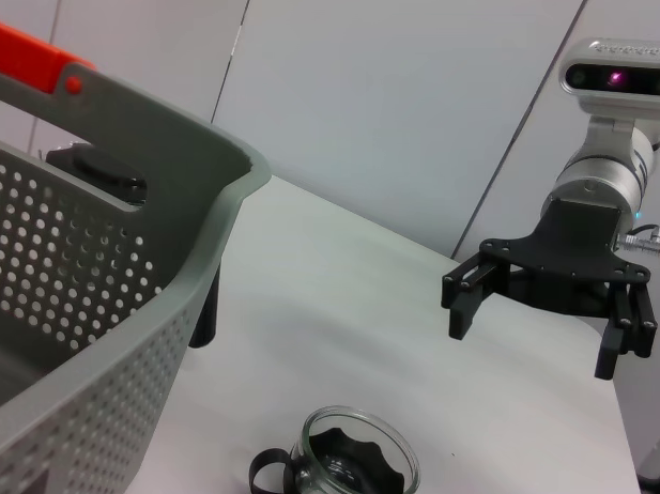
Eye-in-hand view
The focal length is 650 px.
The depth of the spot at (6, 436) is 16cm.
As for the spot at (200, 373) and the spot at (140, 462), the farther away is the spot at (200, 373).
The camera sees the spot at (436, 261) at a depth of 85cm.
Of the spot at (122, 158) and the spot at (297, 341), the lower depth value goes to the spot at (122, 158).
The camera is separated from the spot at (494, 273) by 43cm.
